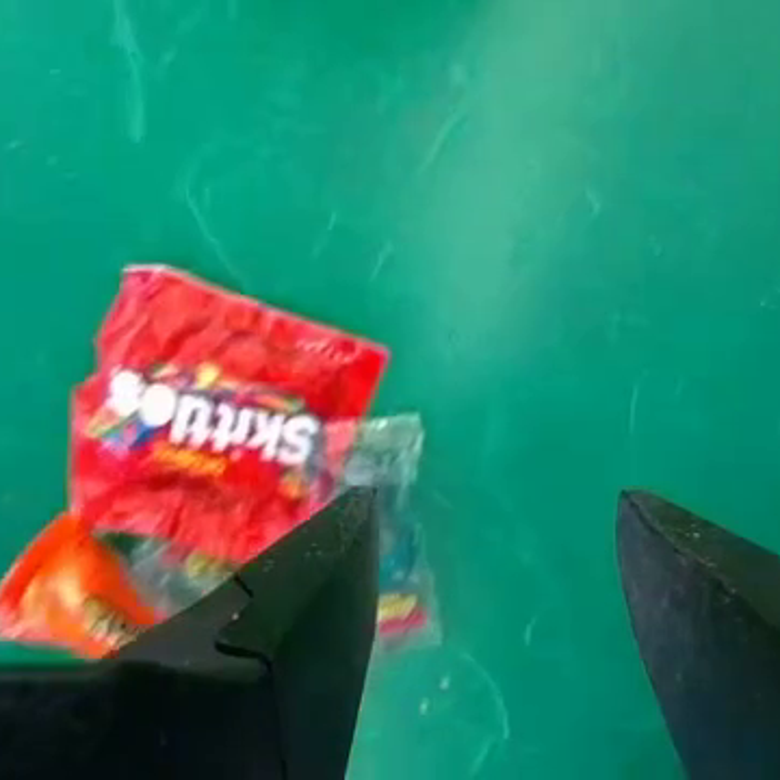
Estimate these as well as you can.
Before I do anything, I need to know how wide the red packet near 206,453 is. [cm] 8 cm
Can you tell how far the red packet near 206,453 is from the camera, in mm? 199 mm
